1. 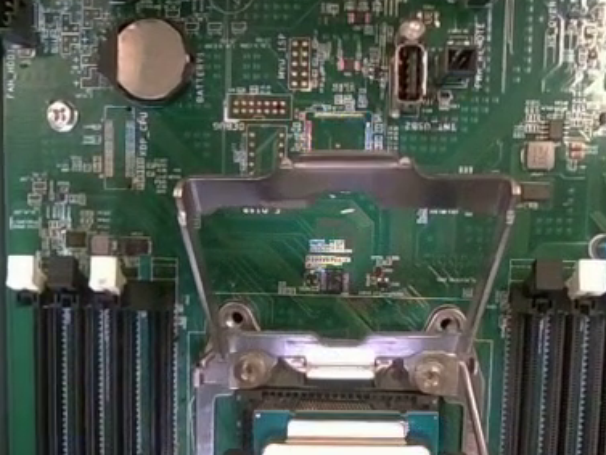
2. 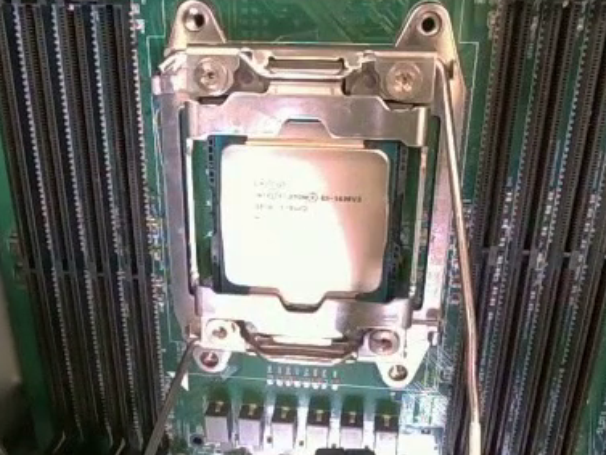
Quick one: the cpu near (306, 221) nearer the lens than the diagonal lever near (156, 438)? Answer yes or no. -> yes
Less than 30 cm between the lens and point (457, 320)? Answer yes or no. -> yes
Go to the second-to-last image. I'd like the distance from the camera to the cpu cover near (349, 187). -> I'd estimate 11 cm.
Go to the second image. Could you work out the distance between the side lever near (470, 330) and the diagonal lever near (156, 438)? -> Best guess: 10 cm.
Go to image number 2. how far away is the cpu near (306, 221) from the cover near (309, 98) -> Looks like 3 cm.
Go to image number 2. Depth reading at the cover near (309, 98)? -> Maybe 15 cm.
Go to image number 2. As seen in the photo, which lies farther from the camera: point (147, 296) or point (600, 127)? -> Point (147, 296).
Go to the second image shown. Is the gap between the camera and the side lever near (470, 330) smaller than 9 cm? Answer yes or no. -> no
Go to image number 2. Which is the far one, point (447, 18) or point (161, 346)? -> Point (161, 346) sits farther back.
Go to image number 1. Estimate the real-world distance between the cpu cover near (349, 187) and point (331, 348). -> They're about 6 cm apart.
